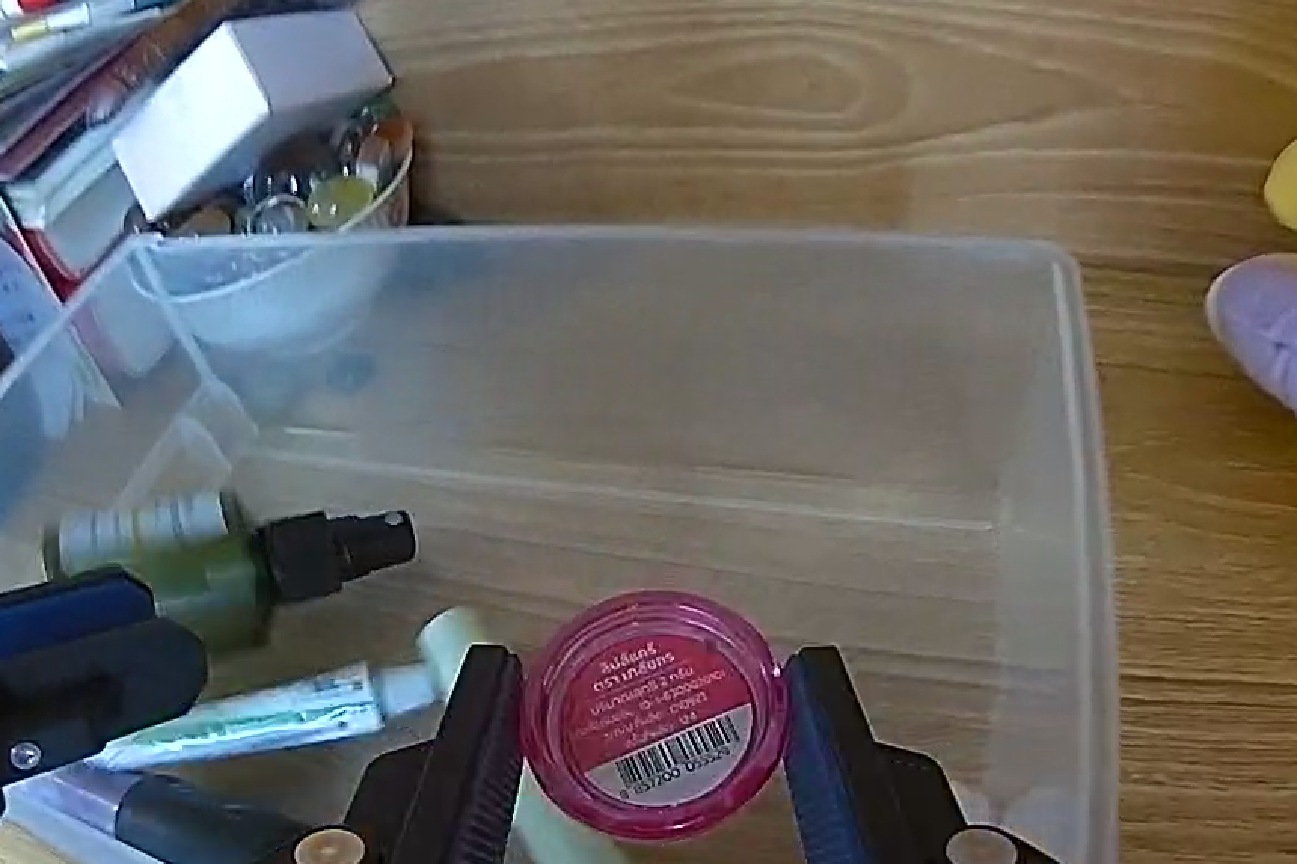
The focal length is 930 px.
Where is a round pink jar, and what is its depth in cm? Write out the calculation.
Pixel: (658, 703)
Edge pixels: (654, 591), (654, 840)
Size in the image = 840 - 591 = 249 px
Actual size: about 3.3 cm
Depth = focal length * actual size / size in the image = 930 * 3.3 / 249 = 12.3 cm
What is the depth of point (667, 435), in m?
0.242
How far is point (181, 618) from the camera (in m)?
0.200
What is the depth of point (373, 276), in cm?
22.8
